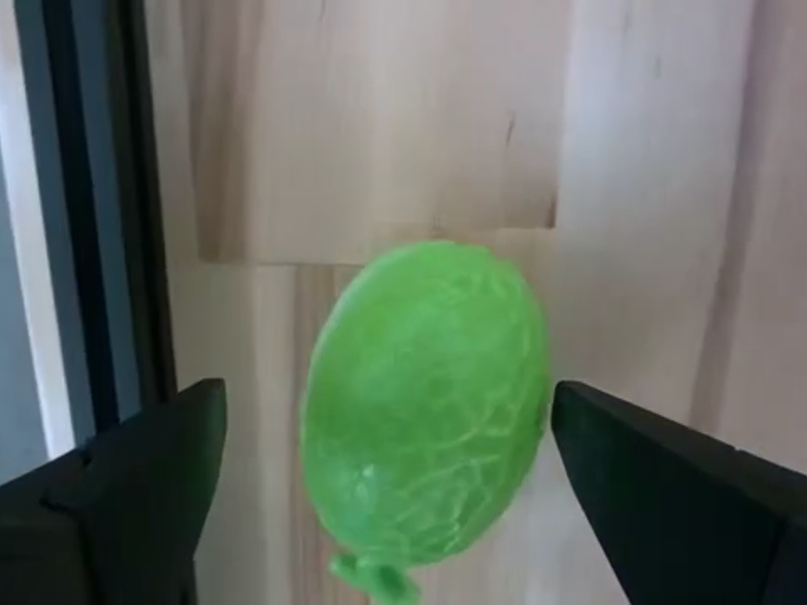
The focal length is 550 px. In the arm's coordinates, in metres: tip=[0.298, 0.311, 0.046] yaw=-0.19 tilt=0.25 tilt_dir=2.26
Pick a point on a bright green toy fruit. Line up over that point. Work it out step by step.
Bright green toy fruit: at (426, 404)
Spot straight below the gripper: (392, 401)
Error right in the image ≈ 0.006 m
Error up in the image ≈ 0.003 m
Image right, in the arm's axes = (cos(yaw), sin(yaw)) = (cos(-0.19), sin(-0.19)) = (0.982, -0.189)
Image up, in the arm's axes = (-sin(yaw), cos(yaw)) = (0.189, 0.982)
Move = error right × image right + error up × image up = 0.006 × (0.982, -0.189) + 0.003 × (0.189, 0.982) = (0.006, 0.002) m
Goal = tip + move = (0.298, 0.311) + (0.006, 0.002) = (0.304, 0.313) m
Distance to move = √(0.006² + 0.002²) = 0.006 m
Lined up before the move (within 0.02 m)? 0.006 < 0.02, so yes
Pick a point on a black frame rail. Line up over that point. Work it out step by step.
Black frame rail: at (100, 220)
Spot straight below the gripper: (392, 401)
Error right in the image ≈ -0.068 m
Error up in the image ≈ 0.036 m
Image right, in the arm's axes = (cos(yaw), sin(yaw)) = (cos(-0.19), sin(-0.19)) = (0.982, -0.189)
Image up, in the arm's axes = (-sin(yaw), cos(yaw)) = (0.189, 0.982)
Move = error right × image right + error up × image up = -0.068 × (0.982, -0.189) + 0.036 × (0.189, 0.982) = (-0.060, 0.048) m
Goal = tip + move = (0.298, 0.311) + (-0.060, 0.048) = (0.238, 0.359) m
Distance to move = √((-0.060)² + 0.048²) = 0.077 m
Lined up before the move (within 0.02 m)? 0.077 ≥ 0.02, so no
